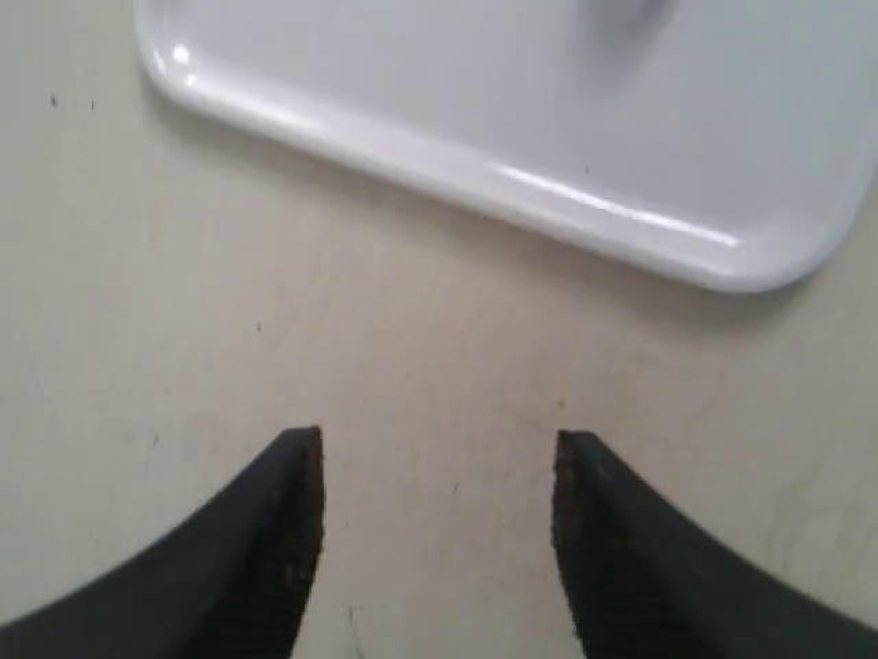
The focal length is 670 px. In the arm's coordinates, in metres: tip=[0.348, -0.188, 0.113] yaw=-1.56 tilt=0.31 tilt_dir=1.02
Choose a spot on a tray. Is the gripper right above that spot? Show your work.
Tray: pixel (690, 140)
Going straight down, the gripper lands at: (535, 318)
Gap right in the image: about 0.047 m
Gap up in the image: about 0.061 m
Image right, in the arm's axes = (cos(yaw), sin(yaw)) = (cos(-1.56), sin(-1.56)) = (0.011, -1.000)
Image up, in the arm's axes = (-sin(yaw), cos(yaw)) = (1.000, 0.011)
Move = gap right * image right + gap up * image up = 0.047 * (0.011, -1.000) + 0.061 * (1.000, 0.011) = (0.062, -0.046) m
Target = tip + move = (0.348, -0.188) + (0.062, -0.046) = (0.410, -0.234) m
Distance to move = sqrt(0.062^2 + (-0.046)^2) = 0.077 m
Lined up (within 0.02 m)? 0.077 >= 0.02, so no
